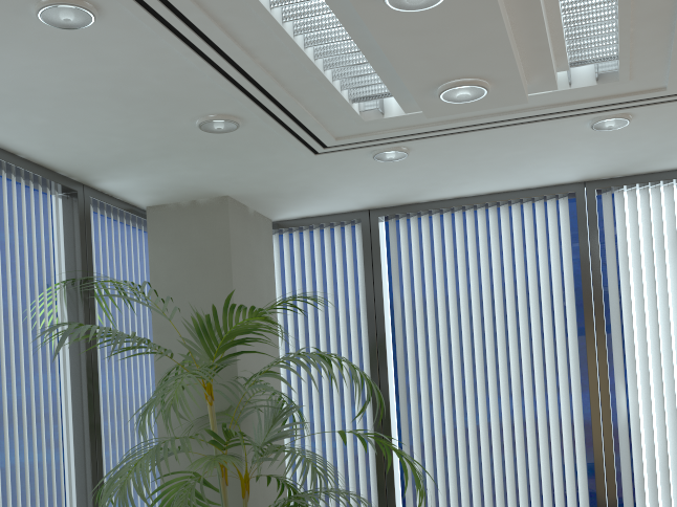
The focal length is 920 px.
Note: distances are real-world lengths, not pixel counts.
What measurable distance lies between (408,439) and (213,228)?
2016mm

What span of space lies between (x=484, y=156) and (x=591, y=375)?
5.50 ft

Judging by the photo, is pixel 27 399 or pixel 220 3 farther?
pixel 27 399

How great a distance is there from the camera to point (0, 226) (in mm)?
5173

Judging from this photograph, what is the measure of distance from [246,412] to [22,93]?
259 centimetres

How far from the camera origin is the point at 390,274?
6.85 meters

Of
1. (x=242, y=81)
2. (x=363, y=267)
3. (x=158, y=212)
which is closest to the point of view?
(x=242, y=81)

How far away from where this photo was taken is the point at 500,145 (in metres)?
5.48

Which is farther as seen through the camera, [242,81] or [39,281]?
[39,281]

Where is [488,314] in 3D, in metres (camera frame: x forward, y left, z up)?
(6.53, -1.06, -0.43)

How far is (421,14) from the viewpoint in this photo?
11.0ft

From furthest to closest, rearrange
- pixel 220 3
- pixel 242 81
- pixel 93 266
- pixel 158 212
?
pixel 158 212, pixel 93 266, pixel 242 81, pixel 220 3

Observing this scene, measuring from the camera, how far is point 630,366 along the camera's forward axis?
6195 millimetres

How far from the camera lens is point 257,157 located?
546cm

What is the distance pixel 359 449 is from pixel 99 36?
380 centimetres

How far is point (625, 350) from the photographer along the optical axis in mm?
6262

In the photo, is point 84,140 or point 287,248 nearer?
point 84,140

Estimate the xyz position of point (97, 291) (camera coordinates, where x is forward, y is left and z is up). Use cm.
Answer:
(603, 155, -25)

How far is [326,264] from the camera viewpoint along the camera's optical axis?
6979 millimetres

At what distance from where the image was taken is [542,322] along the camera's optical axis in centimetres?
646

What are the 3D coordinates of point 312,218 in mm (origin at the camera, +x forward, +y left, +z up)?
(6931, 188, 250)

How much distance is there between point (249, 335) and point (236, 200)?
0.91 m

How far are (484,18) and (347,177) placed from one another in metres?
2.63
